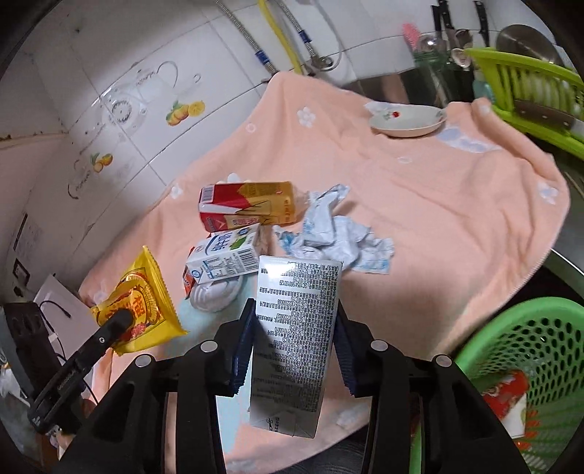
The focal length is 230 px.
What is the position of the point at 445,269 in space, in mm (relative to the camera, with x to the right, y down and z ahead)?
(149, 21, 180)

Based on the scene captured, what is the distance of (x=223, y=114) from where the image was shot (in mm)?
466

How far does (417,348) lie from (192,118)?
0.601m

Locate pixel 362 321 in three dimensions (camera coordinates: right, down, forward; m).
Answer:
(0.066, 0.068, 0.194)

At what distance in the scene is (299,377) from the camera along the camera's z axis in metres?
0.098

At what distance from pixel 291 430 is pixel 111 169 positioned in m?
0.616

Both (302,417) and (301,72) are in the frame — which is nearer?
(302,417)

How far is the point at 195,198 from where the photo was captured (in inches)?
19.43

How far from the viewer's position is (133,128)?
383 mm

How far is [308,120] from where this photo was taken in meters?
0.444

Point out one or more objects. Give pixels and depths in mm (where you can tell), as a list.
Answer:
- yellow wrapper [140,303]: 157 mm
- bottle [248,206]: 305 mm
- basket [529,335]
- red-and-white wrapper [509,401]

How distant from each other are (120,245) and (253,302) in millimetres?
566

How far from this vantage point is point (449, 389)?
0.160ft

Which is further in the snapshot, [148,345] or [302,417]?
[148,345]

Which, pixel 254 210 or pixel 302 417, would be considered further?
pixel 254 210

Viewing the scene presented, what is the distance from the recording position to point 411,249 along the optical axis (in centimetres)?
21.4

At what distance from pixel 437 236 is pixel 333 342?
0.180 m

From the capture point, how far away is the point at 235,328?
0.301ft
